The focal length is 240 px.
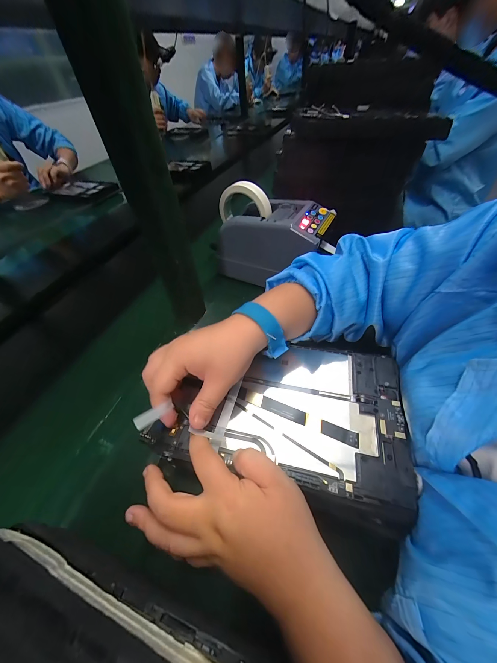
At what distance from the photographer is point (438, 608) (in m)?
0.14

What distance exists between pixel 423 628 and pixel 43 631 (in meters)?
0.20

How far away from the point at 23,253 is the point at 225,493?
4.398 ft

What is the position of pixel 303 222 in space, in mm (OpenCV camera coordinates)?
(88, -173, 383)

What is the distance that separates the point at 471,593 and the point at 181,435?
21.1 centimetres

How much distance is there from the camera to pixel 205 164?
1131mm

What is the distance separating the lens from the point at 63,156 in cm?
107.2

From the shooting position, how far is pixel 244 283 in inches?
19.53

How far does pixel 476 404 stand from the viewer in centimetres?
15.7

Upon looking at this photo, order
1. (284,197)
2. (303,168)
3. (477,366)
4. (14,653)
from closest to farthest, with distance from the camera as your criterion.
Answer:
(14,653) → (477,366) → (303,168) → (284,197)

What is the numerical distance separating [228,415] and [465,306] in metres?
0.23

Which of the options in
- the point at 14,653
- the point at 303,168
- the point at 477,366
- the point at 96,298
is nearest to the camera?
the point at 14,653

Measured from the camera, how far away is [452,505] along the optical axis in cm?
15.0

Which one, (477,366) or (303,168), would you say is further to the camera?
(303,168)

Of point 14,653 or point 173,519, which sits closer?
point 14,653

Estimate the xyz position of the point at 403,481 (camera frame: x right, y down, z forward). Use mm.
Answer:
(123, 119, 191)

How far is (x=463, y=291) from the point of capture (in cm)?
19.6

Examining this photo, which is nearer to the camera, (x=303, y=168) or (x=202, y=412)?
(x=202, y=412)

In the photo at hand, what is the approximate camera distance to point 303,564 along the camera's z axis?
153 millimetres

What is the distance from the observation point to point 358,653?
13.6 centimetres

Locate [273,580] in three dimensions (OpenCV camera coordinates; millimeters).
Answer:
(16, 160, 155)

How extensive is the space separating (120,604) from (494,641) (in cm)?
20.4

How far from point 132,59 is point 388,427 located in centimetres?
39.0
